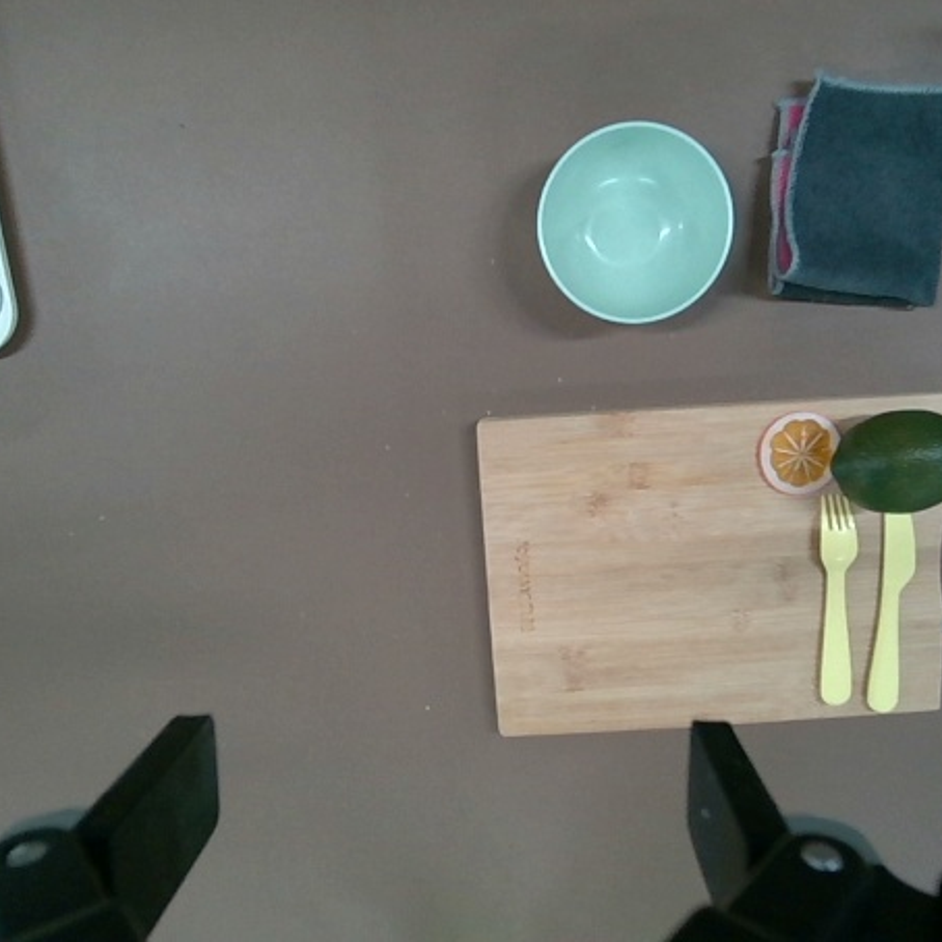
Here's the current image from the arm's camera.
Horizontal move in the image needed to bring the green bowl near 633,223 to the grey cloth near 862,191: right.
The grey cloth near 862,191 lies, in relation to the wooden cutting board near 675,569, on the right side of it in the image.
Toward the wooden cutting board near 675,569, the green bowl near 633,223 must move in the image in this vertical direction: down.
